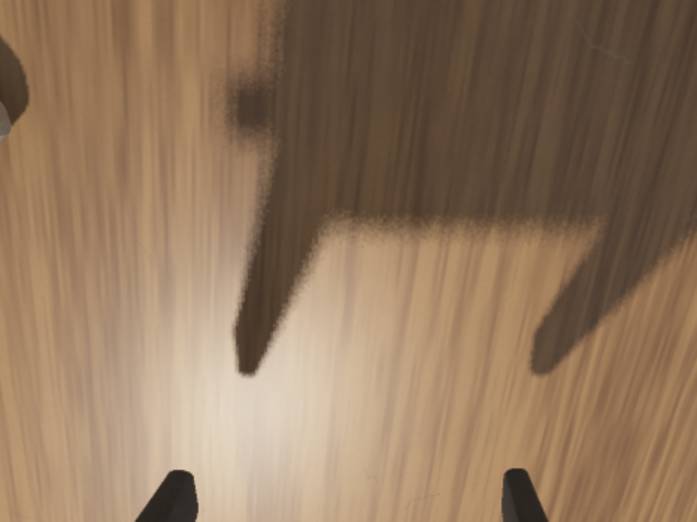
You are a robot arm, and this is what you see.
At what distance from the camera does the spot at pixel x=606, y=361 appear (cm)? Just the number.

16.1

distance camera the spot at pixel x=354, y=269
I need it in cm. Just the number.

15.8

Depth of the spot at pixel x=503, y=290 from the viewer (cm)? Just the number.

15.7

i need the depth for the spot at pixel x=581, y=182
I need it in cm. Just the number.

14.7

Could you tell me how far apart the spot at pixel x=163, y=61 and the spot at pixel x=39, y=12 really are (cm)? Just the number.

2.6

In this picture, how far from the camera is the spot at pixel x=163, y=61 (cm)? Just the number.

14.6

